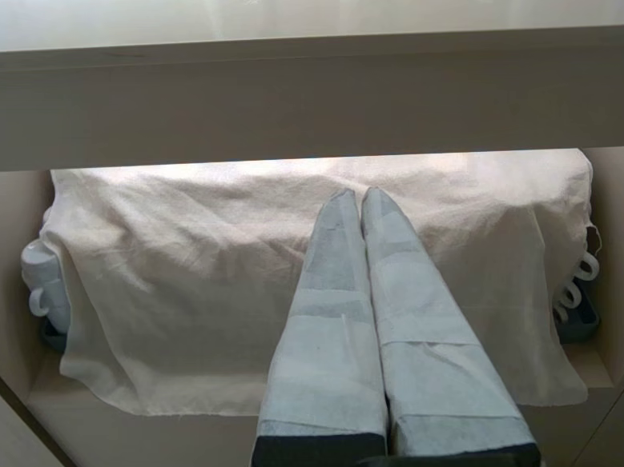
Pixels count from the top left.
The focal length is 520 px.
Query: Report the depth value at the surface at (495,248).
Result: 25.6 inches from the camera.
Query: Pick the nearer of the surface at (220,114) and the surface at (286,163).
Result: I'd say the surface at (220,114).
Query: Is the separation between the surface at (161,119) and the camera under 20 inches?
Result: Yes.
